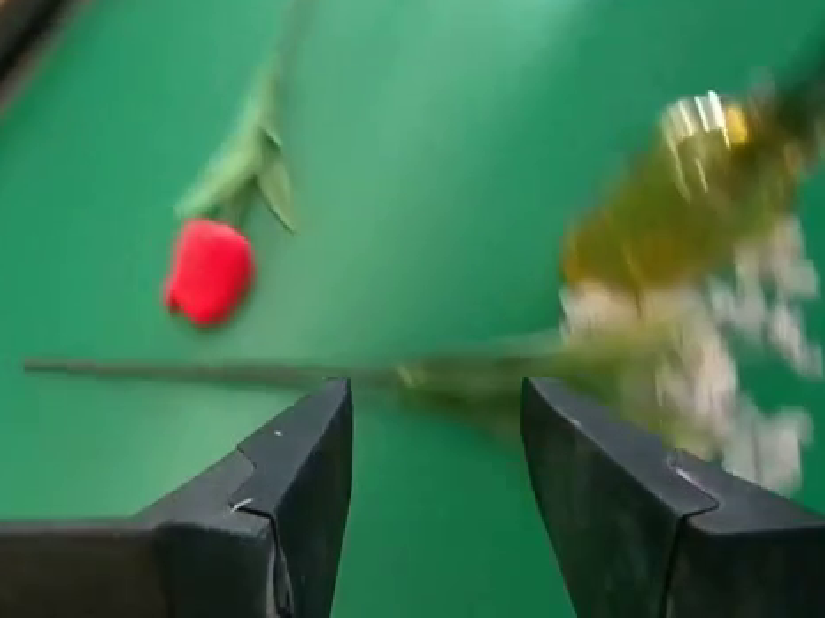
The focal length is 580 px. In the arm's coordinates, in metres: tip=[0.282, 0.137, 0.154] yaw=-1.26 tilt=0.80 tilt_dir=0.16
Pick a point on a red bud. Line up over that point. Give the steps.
Red bud: at (206, 271)
Spot straight below the gripper: (354, 498)
Offset right in the picture: about -0.070 m
Offset up in the picture: about 0.092 m
Picture right, in the arm's axes = (cos(yaw), sin(yaw)) = (cos(-1.26), sin(-1.26)) = (0.306, -0.952)
Picture up, in the arm's axes = (-sin(yaw), cos(yaw)) = (0.952, 0.306)
Move = offset right * picture right + offset up * picture up = -0.070 * (0.306, -0.952) + 0.092 * (0.952, 0.306) = (0.066, 0.095) m
Target = tip + move = (0.282, 0.137) + (0.066, 0.095) = (0.348, 0.232) m
Distance to move = sqrt(0.066^2 + 0.095^2) = 0.116 m
Already lined up (within 0.02 m)? 0.116 >= 0.02, so no
